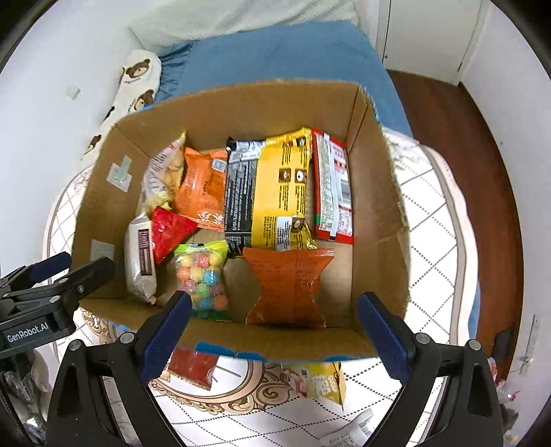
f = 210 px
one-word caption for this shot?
Snacks
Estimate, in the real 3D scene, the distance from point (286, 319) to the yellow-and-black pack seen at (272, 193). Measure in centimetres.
12.8 cm.
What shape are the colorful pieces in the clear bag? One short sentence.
They are small and round, like little balls.
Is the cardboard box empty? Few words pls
No, it holds several packets
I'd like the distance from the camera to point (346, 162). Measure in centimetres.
25.1 cm.
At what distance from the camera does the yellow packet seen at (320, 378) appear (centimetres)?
15.7 cm.
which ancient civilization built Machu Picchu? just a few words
The Inca
